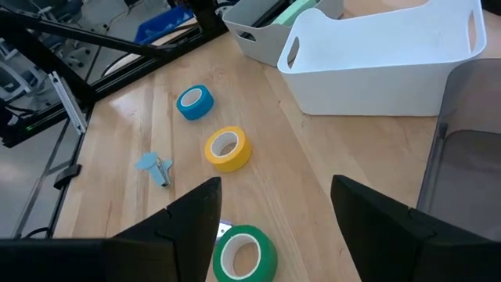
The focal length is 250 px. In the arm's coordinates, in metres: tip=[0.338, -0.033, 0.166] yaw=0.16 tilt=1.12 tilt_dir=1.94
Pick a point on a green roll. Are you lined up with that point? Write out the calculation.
Green roll: pixel (244, 234)
Where the gripper would land if lowered straight down: (337, 278)
Gap right in the picture ≈ -0.079 m
Gap up in the picture ≈ 0.042 m
Picture right, in the arm's axes = (cos(yaw), sin(yaw)) = (cos(0.16), sin(0.16)) = (0.987, 0.159)
Picture up, in the arm's axes = (-sin(yaw), cos(yaw)) = (-0.159, 0.987)
Move = gap right · picture right + gap up · picture up = -0.079 · (0.987, 0.159) + 0.042 · (-0.159, 0.987) = (-0.085, 0.029) m
Goal = tip + move = (0.338, -0.033) + (-0.085, 0.029) = (0.253, -0.004) m
Length of the move = √((-0.085)² + 0.029²) = 0.090 m
Lined up (within 0.02 m)? 0.090 ≥ 0.02, so no
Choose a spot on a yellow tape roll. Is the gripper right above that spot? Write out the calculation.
Yellow tape roll: pixel (228, 161)
Where the gripper would land if lowered straight down: (337, 278)
Gap right in the picture ≈ -0.103 m
Gap up in the picture ≈ 0.139 m
Picture right, in the arm's axes = (cos(yaw), sin(yaw)) = (cos(0.16), sin(0.16)) = (0.987, 0.159)
Picture up, in the arm's axes = (-sin(yaw), cos(yaw)) = (-0.159, 0.987)
Move = gap right · picture right + gap up · picture up = -0.103 · (0.987, 0.159) + 0.139 · (-0.159, 0.987) = (-0.124, 0.121) m
Goal = tip + move = (0.338, -0.033) + (-0.124, 0.121) = (0.214, 0.088) m
Length of the move = √((-0.124)² + 0.121²) = 0.173 m
Lined up (within 0.02 m)? 0.173 ≥ 0.02, so no
